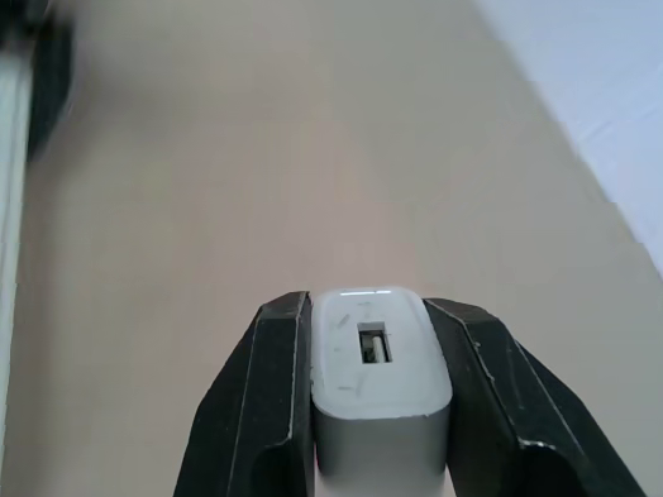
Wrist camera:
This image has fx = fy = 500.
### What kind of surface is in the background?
A plain beige surface

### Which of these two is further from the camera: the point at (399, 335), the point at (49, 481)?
The point at (49, 481).

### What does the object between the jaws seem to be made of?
It seems to be made of hard, smooth plastic.

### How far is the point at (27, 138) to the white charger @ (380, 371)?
186 mm.

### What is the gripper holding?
It is holding a white block with rounded corners and a small rectangular port, which looks like a USB charger.

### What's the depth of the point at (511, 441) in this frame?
60 mm.

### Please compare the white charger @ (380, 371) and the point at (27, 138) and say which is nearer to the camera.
The white charger @ (380, 371).

